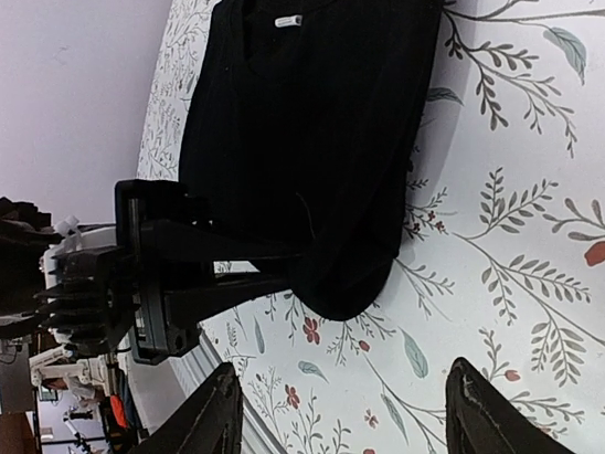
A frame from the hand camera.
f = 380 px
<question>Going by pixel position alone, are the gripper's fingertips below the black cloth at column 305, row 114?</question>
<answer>yes</answer>
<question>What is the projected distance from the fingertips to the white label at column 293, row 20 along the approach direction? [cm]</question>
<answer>20.4</answer>
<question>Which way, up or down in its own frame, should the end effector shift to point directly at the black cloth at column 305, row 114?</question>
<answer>up</answer>
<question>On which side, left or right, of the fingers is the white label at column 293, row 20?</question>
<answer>left</answer>
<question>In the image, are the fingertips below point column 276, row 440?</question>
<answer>no</answer>
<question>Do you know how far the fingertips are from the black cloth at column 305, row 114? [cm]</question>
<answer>16.3</answer>
